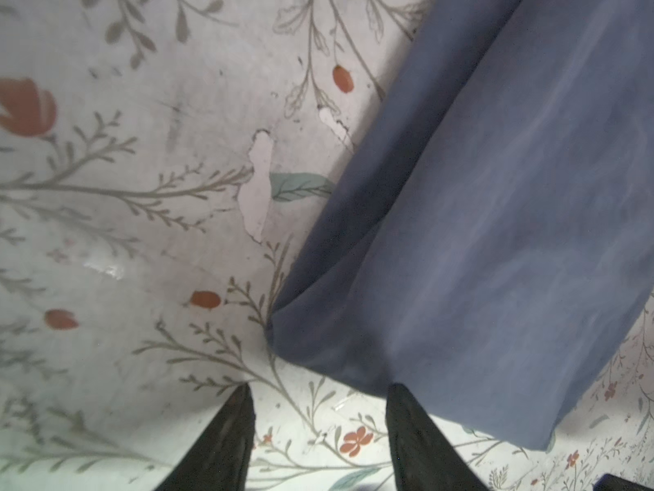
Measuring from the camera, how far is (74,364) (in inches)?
3.10

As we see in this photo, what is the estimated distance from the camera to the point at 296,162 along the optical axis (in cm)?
8.7

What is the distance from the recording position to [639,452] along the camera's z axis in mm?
266

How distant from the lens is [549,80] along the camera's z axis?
90mm

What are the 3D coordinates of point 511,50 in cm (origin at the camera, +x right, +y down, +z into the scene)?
(6.0, -5.9, 8.8)

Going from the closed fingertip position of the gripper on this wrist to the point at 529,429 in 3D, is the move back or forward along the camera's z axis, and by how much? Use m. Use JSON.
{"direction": "forward", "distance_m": 0.068}

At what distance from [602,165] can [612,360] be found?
154 millimetres

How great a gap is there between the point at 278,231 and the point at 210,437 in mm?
55

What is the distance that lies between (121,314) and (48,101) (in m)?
0.053

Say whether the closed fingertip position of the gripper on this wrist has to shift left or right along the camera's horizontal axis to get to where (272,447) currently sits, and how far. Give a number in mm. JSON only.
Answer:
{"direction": "left", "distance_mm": 22}

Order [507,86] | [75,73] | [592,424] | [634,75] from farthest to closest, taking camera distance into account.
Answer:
[592,424], [634,75], [507,86], [75,73]

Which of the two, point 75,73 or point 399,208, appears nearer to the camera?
point 75,73

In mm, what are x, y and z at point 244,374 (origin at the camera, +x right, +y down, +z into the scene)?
(-29, 42, 96)

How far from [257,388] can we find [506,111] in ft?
0.405

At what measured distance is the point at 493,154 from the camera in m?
0.093

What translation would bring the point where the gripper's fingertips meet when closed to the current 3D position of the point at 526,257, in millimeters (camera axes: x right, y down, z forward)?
(82, -45, 17)

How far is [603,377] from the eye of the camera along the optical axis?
19.3 cm

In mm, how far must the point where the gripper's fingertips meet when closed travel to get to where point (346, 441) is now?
41

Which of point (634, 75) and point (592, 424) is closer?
point (634, 75)

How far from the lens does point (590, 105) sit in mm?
106

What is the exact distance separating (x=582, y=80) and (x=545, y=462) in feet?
0.762

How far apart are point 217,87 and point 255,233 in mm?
39

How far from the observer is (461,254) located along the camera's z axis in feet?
0.335

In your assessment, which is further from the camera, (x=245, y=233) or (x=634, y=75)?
(x=634, y=75)

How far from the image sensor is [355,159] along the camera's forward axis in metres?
0.092

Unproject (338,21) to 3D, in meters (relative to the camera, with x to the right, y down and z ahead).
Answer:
(0.004, -0.063, 0.081)

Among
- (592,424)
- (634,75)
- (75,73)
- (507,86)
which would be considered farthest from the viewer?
(592,424)
